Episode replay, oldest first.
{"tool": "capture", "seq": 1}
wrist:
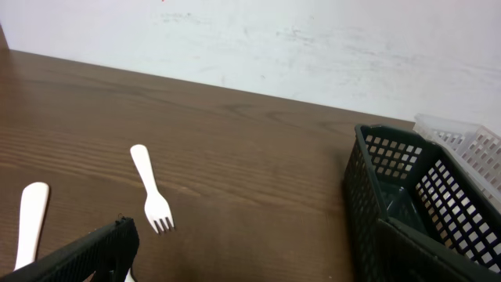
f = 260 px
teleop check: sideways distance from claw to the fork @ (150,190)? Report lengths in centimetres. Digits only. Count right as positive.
-12.2
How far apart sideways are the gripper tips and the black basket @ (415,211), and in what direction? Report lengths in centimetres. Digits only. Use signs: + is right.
22.4
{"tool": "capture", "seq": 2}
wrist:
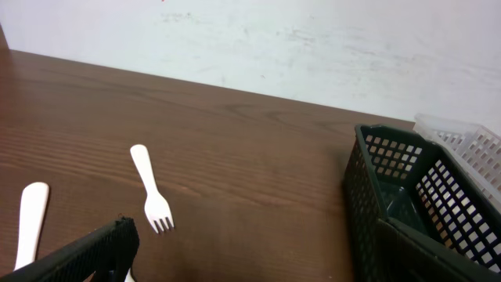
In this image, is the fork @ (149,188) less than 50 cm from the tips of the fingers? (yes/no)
Yes
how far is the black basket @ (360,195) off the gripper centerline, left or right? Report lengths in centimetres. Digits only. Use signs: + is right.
12.0
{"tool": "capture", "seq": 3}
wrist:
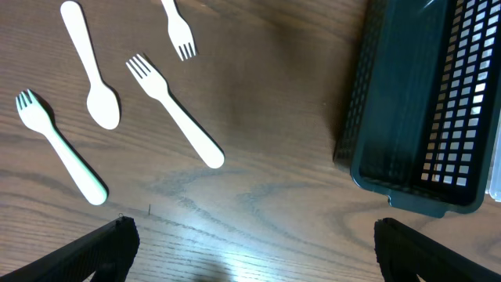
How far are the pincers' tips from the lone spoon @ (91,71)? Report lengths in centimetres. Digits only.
30.2
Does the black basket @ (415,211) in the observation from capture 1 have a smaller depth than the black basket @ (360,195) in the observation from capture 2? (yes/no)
No
